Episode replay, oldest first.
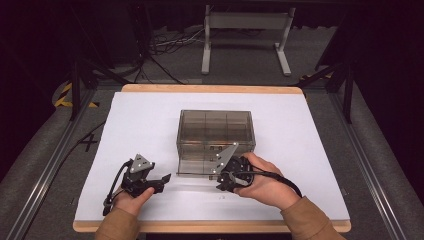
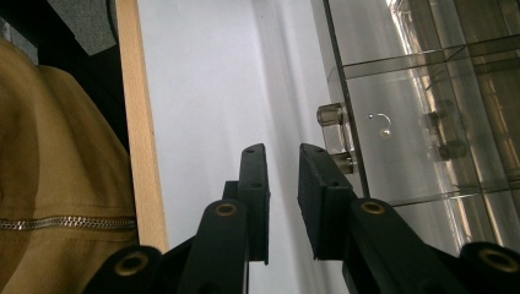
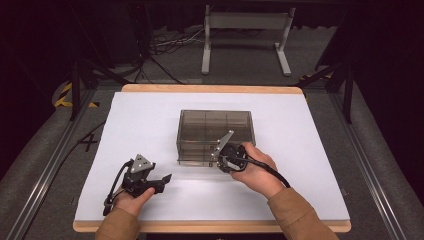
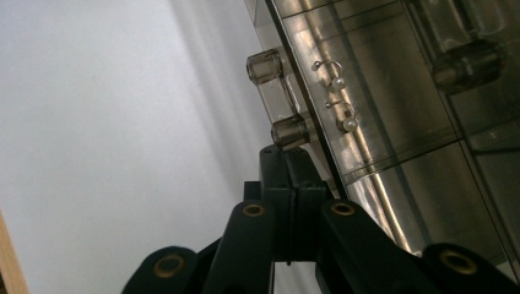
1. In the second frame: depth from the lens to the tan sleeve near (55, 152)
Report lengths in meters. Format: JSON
{"estimate_m": 0.19}
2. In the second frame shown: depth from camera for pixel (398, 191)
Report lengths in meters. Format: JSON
{"estimate_m": 0.17}
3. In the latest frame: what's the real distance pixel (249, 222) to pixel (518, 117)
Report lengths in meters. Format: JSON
{"estimate_m": 0.07}
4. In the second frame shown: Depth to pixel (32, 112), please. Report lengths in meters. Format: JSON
{"estimate_m": 0.21}
